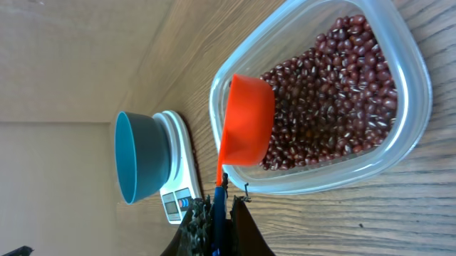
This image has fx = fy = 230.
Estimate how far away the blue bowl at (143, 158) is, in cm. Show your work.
True size ≈ 13.9 cm
Opposite edges: (139, 115), (145, 197)
Size in pixels = √((145 - 139)² + (197 - 115)²) = 82 px
Distance from the camera = focal length × true size / size in pixels = 230 × 13.9 / 82 = 39.0 cm
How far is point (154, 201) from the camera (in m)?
0.606
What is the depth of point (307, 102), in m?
0.188
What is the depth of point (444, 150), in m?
0.145
